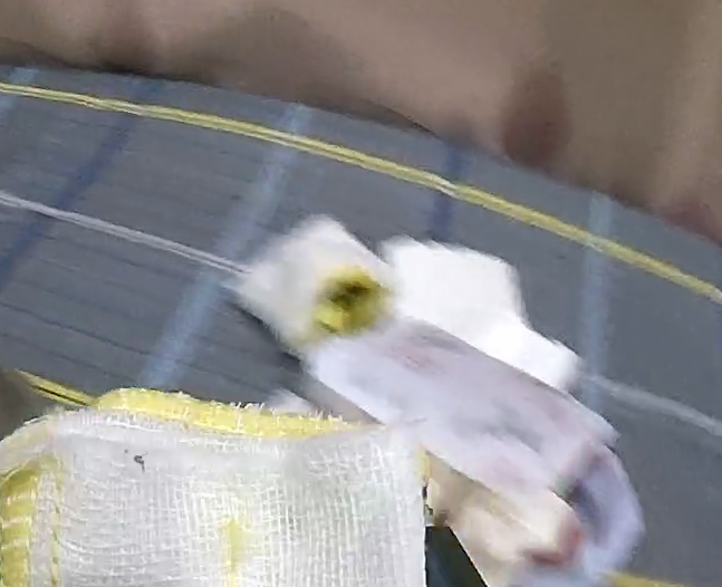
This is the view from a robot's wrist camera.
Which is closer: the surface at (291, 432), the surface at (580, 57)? the surface at (291, 432)
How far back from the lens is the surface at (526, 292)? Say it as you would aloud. thirty-nine centimetres
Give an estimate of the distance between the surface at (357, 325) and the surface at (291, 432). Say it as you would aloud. twenty-two centimetres
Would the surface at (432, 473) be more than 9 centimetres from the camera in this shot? yes
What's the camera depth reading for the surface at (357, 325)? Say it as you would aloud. thirty-two centimetres
